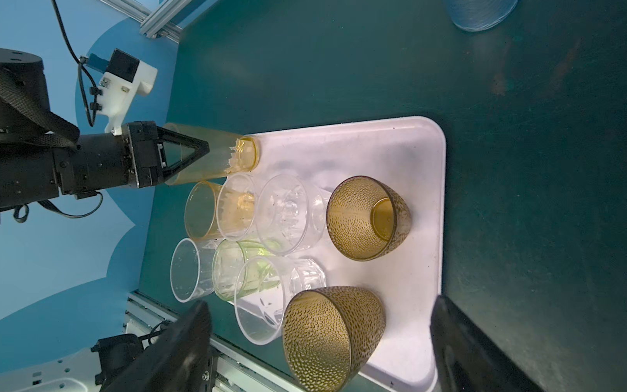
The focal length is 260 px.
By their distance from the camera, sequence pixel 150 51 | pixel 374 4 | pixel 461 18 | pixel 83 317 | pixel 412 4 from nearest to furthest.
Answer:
1. pixel 461 18
2. pixel 412 4
3. pixel 374 4
4. pixel 83 317
5. pixel 150 51

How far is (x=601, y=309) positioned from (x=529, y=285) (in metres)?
0.043

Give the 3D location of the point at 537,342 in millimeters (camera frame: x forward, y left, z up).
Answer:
(232, -187, -112)

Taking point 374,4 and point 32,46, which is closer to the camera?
point 374,4

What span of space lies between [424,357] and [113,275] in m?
0.768

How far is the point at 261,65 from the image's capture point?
19.75 inches

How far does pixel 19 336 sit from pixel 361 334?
77.3 centimetres

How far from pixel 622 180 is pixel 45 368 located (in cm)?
64.9

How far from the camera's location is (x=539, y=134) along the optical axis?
23.6cm

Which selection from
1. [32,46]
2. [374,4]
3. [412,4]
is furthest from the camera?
[32,46]

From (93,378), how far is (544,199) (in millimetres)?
567

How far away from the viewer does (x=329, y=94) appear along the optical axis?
1.279 ft

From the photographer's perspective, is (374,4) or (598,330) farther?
(374,4)

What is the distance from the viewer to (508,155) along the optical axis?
0.818 ft

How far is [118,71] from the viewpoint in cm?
28.8

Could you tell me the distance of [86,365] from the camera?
39.0cm

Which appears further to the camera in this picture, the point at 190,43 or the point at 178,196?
the point at 190,43

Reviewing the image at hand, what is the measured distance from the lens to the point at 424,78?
30.4 cm

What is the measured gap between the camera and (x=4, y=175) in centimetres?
22.8

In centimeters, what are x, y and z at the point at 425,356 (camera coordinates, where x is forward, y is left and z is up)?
(28.3, -11.3, -14.9)

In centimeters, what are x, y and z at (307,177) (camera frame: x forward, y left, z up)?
(39.9, 0.8, 2.9)

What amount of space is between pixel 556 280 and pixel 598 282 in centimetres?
2.4

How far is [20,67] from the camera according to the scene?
20.3cm
